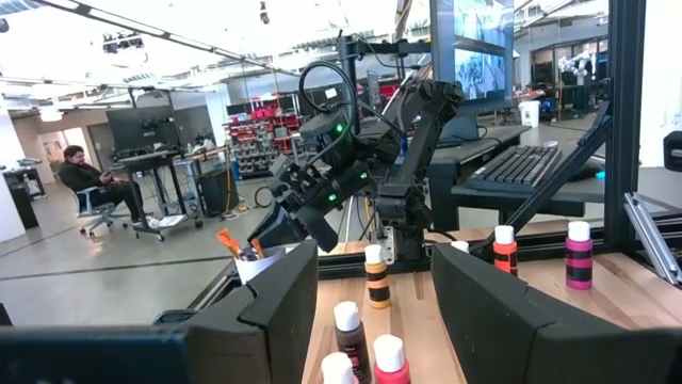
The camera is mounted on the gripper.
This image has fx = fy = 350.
Before approaching the red bottle at <391, 366>, how far must I move horizontally and vertically to be lined up?
Move 3.2 cm right and 19.6 cm down to align with the red bottle at <391, 366>.

What does the arm have to do, in the gripper's frame, to bring its fingertips to the brown bottle at <352, 341>?
It's 0.2 cm left, 22.7 cm down and 20.6 cm forward.

how far is the red bottle at <391, 366> in front of gripper along the direction its pointing
About 14.3 cm along the axis.

